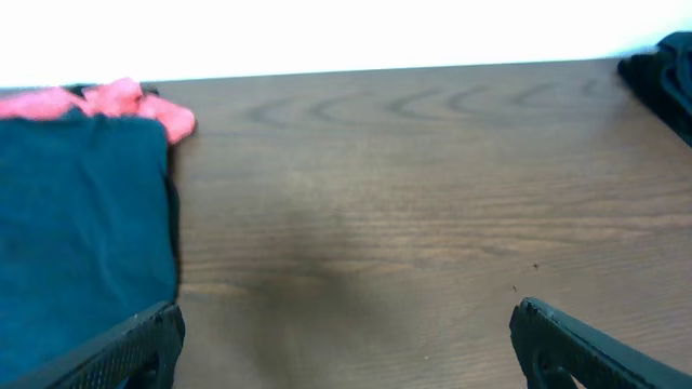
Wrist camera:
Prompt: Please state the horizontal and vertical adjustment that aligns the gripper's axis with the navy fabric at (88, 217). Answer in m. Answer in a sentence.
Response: You'd move 0.245 m to the left and 0.091 m down.

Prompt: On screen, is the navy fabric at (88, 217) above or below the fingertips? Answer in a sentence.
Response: In the image, the navy fabric at (88, 217) is above the fingertips.

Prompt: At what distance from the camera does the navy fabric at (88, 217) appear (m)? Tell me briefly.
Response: 0.327 m from the camera.

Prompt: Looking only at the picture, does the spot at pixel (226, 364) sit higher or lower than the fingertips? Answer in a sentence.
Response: In the picture, the spot at pixel (226, 364) appears lower than the fingertips.

